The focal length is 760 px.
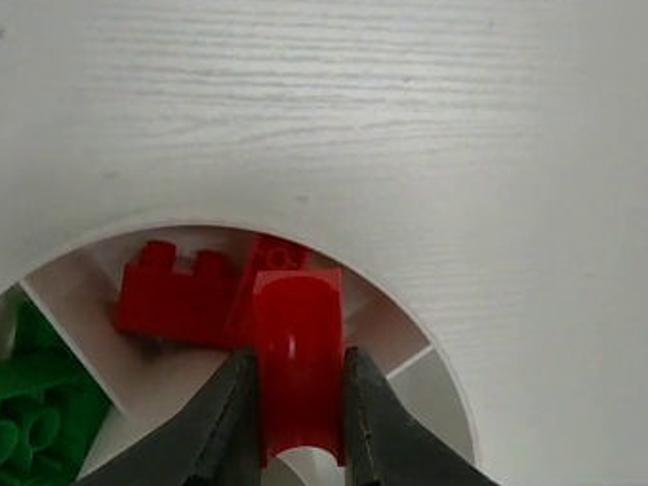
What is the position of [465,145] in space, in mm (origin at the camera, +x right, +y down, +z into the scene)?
(54, -37, 285)

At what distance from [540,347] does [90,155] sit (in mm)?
187

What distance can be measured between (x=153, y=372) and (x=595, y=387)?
7.45 inches

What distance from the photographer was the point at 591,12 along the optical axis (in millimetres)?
285

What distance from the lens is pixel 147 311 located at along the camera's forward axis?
0.202 metres

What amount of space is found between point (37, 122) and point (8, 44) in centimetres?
2.8

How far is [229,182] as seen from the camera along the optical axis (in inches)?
10.87

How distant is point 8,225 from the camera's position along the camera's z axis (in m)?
0.269

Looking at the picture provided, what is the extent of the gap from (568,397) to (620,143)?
0.338 feet

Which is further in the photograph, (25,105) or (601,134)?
(601,134)

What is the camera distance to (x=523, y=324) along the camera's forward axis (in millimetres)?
297

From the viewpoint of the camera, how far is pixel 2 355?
0.205 m

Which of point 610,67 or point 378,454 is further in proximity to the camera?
point 610,67

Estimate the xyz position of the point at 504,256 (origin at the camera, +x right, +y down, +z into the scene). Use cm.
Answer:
(7.0, 0.5, 29.2)

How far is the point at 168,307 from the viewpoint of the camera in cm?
20.2

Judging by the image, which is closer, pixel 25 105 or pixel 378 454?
pixel 378 454

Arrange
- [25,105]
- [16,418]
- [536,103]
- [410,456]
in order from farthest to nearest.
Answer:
1. [536,103]
2. [25,105]
3. [16,418]
4. [410,456]

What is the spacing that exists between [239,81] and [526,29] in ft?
0.358

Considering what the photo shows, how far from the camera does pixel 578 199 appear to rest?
0.293 metres

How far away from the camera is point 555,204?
29.3cm

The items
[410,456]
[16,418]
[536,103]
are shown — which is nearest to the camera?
[410,456]

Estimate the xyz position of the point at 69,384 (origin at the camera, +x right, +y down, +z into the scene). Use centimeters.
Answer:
(-7.0, 3.9, 20.7)

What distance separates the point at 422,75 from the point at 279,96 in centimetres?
5.3
